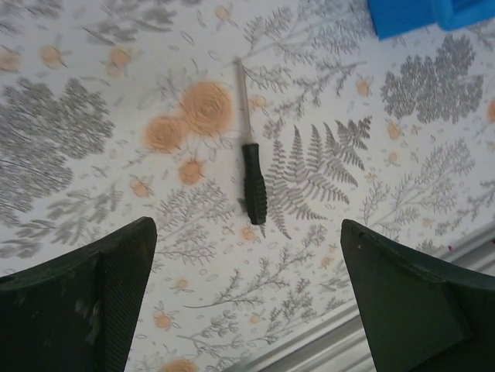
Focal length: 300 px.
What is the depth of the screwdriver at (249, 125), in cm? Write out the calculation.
Real size ≈ 13.7 cm
Endpoints: (244, 68), (258, 224)
Size in the image = sqrt((258 - 244)^2 + (224 - 68)^2) = 157 px
Depth = focal length * real size / size in the image = 300 * 13.7 / 157 = 26.2 cm
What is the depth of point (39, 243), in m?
0.248
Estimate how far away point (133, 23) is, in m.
0.231
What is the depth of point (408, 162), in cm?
32.5
